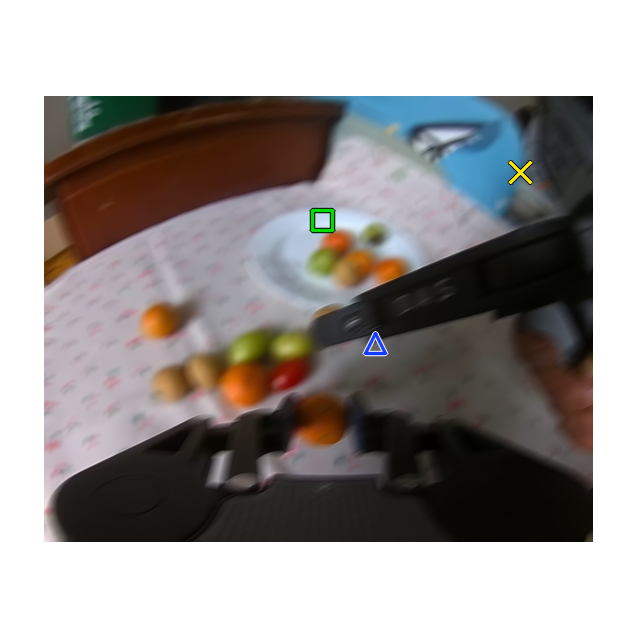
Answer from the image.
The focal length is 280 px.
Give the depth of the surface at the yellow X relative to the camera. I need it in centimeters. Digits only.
25.7

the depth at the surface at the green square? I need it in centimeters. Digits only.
37.0

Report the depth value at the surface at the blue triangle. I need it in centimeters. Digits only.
24.0

